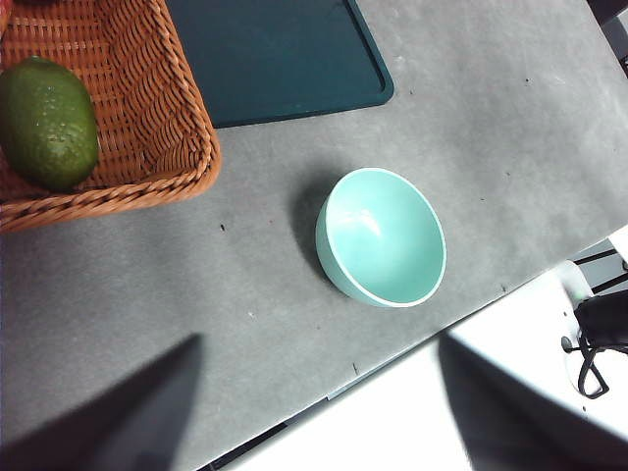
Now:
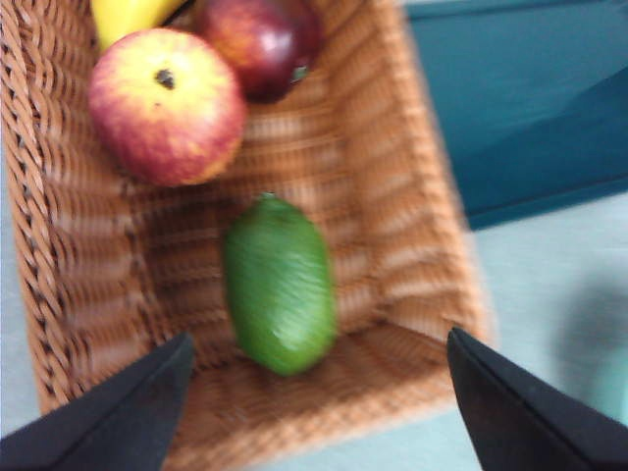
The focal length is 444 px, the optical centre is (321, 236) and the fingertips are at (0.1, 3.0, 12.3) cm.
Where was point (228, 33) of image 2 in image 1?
out of view
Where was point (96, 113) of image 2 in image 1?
out of view
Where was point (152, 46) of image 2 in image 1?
out of view
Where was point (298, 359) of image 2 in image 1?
[65, 165]
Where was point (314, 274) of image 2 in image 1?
[77, 104]
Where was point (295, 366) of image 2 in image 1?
[63, 170]
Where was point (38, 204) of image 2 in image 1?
out of view
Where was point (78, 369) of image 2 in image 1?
out of view
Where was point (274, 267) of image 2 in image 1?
[39, 91]
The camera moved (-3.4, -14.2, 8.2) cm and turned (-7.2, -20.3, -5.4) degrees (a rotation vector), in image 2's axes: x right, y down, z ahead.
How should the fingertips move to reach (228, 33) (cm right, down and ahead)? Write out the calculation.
Same point in image 1: out of view, so can't triangulate
Depth ≈ 21.8 cm
Right of the camera = (x − centre x) × depth / focal length = (228 − 321) × 21.8 / 444 = -4.6 cm
Down from the camera = (y − centre y) × depth / focal length = (33 − 236) × 21.8 / 444 = -10.0 cm
Offset = (right, down, depth) − fingertips = (-4.6, -10.0, 21.8) − (0.1, 3.0, 12.3) = (-4.7, -13.0, 9.5) cm
Is that point where the fingertips would close? no
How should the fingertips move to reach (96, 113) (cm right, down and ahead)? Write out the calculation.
Same point in image 1: out of view, so can't triangulate
Depth ≈ 19.8 cm
Right of the camera ≈ -9.9 cm
Down from the camera ≈ -5.4 cm
Offset = (right, down, depth) − fingertips = (-9.9, -5.4, 19.8) − (0.1, 3.0, 12.3) = (-10.0, -8.4, 7.5) cm
Is that point where the fingertips would close? no
